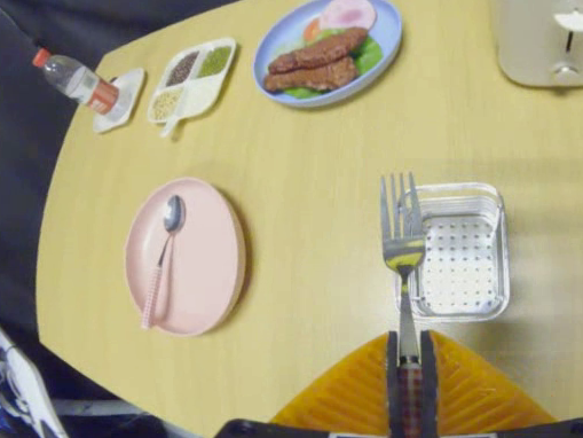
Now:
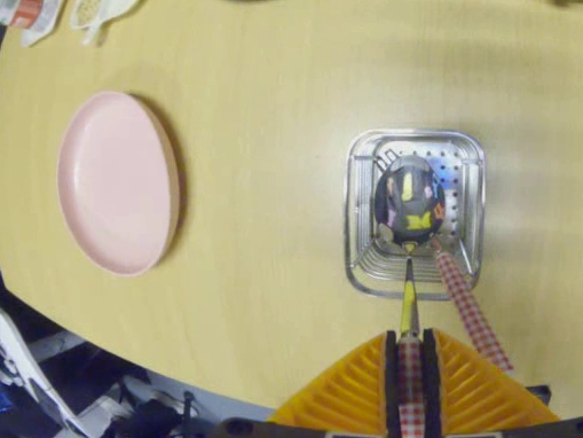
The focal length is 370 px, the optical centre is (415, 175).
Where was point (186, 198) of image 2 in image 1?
[250, 276]
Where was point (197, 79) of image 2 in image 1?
[266, 174]
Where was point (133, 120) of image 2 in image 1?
[206, 205]
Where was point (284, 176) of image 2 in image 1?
[341, 255]
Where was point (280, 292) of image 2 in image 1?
[331, 360]
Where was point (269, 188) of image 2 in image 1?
[327, 266]
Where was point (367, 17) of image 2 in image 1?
[407, 123]
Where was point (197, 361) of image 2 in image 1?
hidden
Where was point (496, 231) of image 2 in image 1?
[531, 292]
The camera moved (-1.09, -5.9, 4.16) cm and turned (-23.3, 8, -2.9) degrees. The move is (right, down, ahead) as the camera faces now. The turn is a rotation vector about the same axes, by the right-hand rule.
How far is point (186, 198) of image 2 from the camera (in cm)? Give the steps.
Same point in image 1: (250, 276)
Lens distortion: too large to triangulate
Estimated depth ≈ 30.6 cm
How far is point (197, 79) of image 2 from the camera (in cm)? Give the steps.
Same point in image 1: (266, 174)
Lens distortion: too large to triangulate
Estimated depth ≈ 30.3 cm
